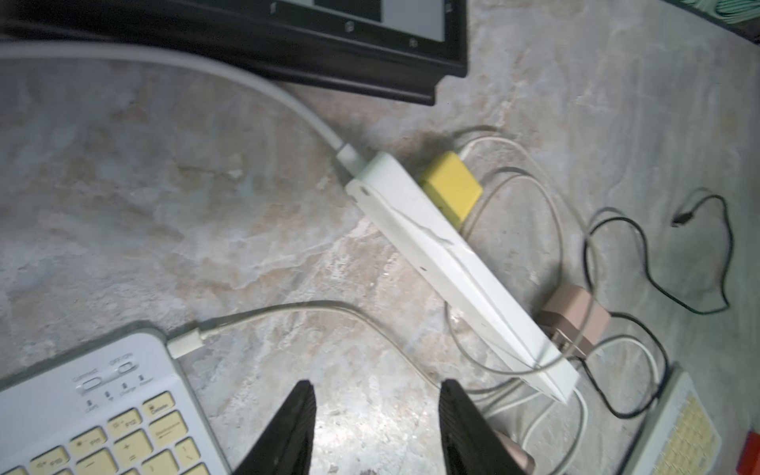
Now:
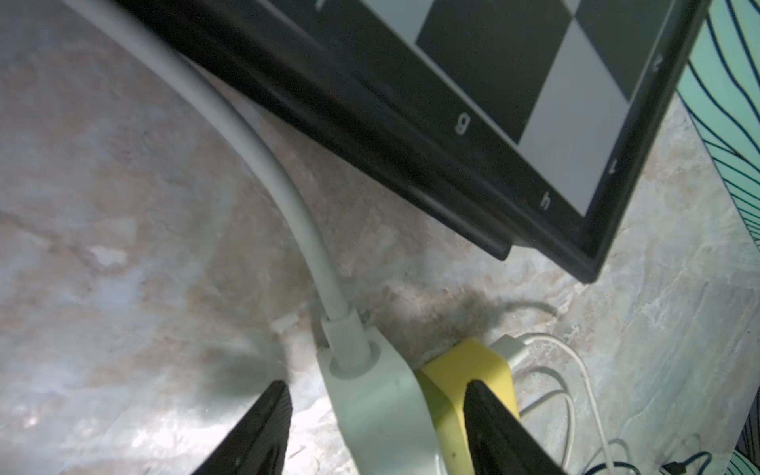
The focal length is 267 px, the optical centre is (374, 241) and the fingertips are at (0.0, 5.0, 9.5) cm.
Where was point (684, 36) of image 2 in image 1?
out of view
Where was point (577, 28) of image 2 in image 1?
out of view
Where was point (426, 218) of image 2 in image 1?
[374, 99]
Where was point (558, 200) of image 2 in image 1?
[422, 39]
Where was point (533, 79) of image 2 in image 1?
out of view
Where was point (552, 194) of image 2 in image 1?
[416, 38]
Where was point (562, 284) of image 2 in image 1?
[490, 107]
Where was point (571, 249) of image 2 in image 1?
[445, 60]
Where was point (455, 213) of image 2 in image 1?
[387, 86]
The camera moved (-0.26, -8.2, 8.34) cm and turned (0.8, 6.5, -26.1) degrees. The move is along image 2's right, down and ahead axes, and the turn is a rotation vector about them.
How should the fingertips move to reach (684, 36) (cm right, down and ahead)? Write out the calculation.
In image 1: out of view, so can't triangulate
Depth by eye ≈ 10.2 cm
Right of the camera ≈ 11.8 cm
Down from the camera ≈ -7.4 cm
Offset = (right, down, depth) − fingertips = (11.8, -7.4, 10.2) − (0.0, 5.0, 9.5) = (11.8, -12.4, 0.7) cm
Between the fingers? no
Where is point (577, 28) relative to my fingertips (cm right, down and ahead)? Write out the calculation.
In image 1: out of view, so can't triangulate
Depth by eye ≈ 8.3 cm
Right of the camera ≈ 6.3 cm
Down from the camera ≈ -6.2 cm
Offset = (right, down, depth) − fingertips = (6.3, -6.2, 8.3) − (0.0, 5.0, 9.5) = (6.3, -11.2, -1.2) cm
Between the fingers? no
